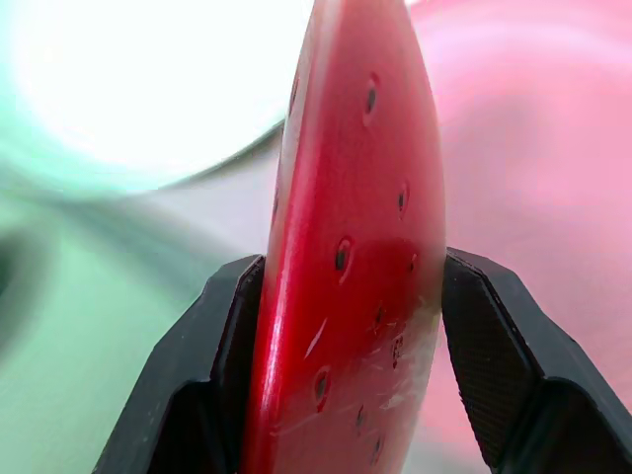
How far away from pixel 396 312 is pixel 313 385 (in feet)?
0.09

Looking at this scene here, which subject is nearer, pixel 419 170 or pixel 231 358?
pixel 231 358

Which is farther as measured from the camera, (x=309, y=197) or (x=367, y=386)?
(x=367, y=386)

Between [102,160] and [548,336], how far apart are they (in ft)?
0.65

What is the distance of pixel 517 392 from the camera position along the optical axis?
0.06 meters

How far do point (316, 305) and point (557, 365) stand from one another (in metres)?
0.04

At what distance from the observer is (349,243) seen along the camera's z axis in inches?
2.65

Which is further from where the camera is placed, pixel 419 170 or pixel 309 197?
pixel 419 170

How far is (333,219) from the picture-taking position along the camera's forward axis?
64 millimetres

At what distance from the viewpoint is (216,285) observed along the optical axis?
0.07 m

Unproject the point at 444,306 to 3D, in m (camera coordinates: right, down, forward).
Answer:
(0.032, 0.017, 0.093)

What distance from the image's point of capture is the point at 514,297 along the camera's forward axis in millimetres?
70

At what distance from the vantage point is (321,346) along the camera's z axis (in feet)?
0.21

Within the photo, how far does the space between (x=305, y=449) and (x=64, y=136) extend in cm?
19.7

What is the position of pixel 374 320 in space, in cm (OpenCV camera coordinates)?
(1.3, 1.7, 7.7)

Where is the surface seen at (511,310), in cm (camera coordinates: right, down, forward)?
(3.5, 1.3, 6.8)

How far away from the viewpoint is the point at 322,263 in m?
0.06

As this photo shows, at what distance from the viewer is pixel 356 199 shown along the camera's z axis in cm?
6.7

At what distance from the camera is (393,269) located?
80 millimetres

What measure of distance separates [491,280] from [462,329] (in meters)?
0.01

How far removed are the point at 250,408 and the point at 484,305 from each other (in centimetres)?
4.6
